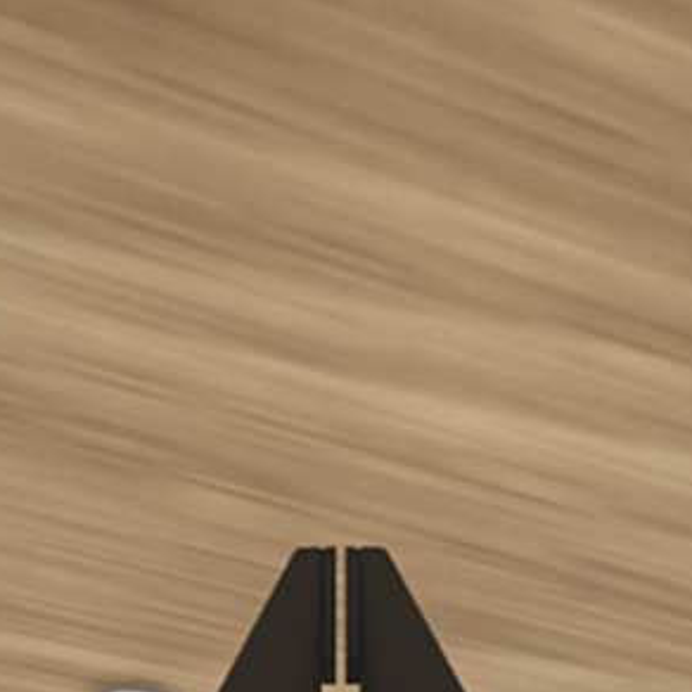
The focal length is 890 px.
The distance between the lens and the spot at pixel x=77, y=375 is 15.2 cm.
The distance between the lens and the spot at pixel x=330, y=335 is 14.6 cm.
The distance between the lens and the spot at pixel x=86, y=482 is 16.5 cm.
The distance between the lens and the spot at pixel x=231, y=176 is 13.1 cm.
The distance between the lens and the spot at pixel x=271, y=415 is 15.5 cm.
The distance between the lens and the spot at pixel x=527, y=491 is 16.3 cm.
